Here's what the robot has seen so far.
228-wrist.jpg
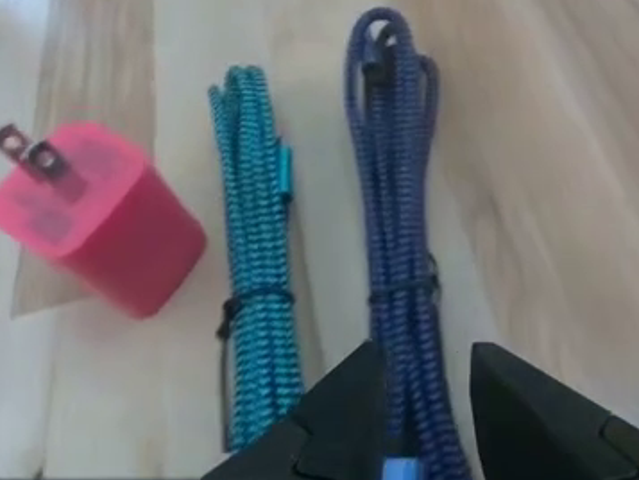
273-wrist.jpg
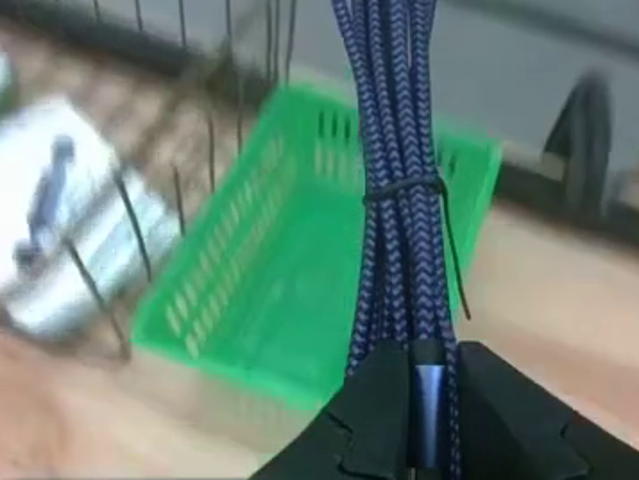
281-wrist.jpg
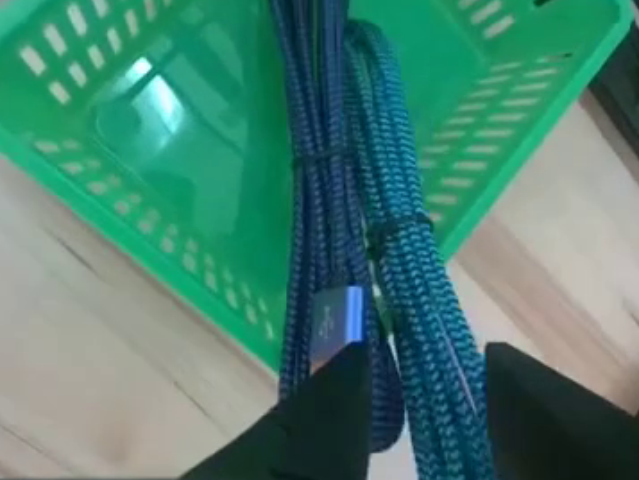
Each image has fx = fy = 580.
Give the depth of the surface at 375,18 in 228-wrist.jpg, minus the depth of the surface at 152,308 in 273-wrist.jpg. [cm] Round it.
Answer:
-4 cm
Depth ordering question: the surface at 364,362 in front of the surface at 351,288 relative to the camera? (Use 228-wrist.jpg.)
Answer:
Yes
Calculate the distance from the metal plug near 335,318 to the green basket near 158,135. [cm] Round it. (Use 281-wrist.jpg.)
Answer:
Roughly 9 cm
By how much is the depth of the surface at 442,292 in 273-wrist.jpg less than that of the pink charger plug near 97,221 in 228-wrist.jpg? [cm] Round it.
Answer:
3 cm
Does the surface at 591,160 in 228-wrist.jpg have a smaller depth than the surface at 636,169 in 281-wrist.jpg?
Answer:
Yes
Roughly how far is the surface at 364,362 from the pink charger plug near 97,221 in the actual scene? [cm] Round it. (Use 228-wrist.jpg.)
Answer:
Roughly 8 cm
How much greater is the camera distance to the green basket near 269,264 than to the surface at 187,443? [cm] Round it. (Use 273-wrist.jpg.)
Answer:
Roughly 4 cm
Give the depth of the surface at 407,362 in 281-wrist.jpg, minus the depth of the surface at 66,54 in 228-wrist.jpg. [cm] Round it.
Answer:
-12 cm
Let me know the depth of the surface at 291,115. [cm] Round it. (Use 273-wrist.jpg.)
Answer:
Roughly 29 cm
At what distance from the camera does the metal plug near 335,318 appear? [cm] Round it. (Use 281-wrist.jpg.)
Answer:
Roughly 13 cm
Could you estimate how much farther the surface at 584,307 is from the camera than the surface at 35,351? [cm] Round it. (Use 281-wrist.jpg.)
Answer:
Roughly 6 cm
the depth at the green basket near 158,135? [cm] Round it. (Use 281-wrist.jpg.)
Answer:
Roughly 19 cm
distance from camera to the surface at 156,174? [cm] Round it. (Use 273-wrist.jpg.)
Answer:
Roughly 33 cm
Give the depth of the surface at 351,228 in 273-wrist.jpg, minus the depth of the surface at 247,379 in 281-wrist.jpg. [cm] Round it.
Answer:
11 cm
